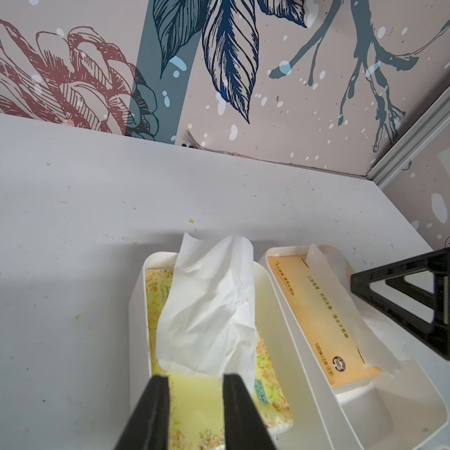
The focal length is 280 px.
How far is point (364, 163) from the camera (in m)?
0.748
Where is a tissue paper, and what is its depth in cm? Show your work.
Pixel: (205, 328)
Endpoints: (204, 375), (211, 240)
Size in pixels = √((211 − 204)² + (375 − 240)²) = 135 px
Real size ≈ 10.5 cm
Distance = focal length × real size ÷ size in pixels = 280 × 10.5 ÷ 135 = 21.8 cm
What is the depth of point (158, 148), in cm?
44.6
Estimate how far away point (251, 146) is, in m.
0.580
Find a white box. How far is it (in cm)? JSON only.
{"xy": [303, 444], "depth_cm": 20.9}
